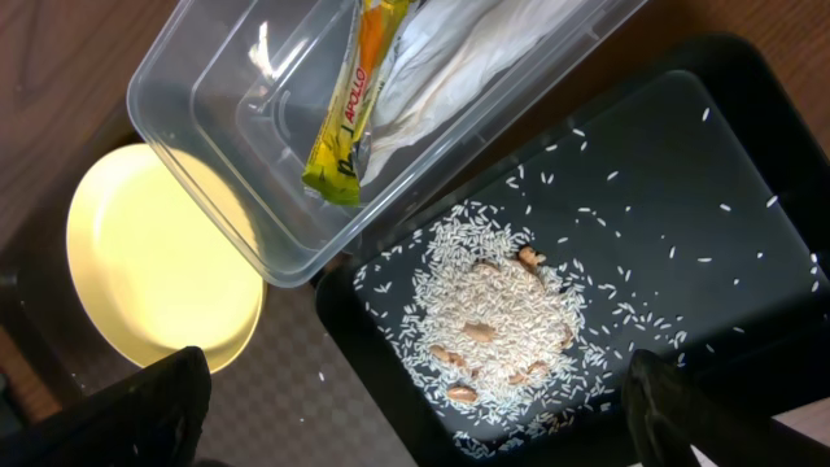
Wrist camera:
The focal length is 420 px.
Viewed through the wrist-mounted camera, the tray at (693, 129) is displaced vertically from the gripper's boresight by 2.7 centimeters up.
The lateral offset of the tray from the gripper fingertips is 15.5 centimeters to the right.
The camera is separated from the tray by 23.1 centimeters.
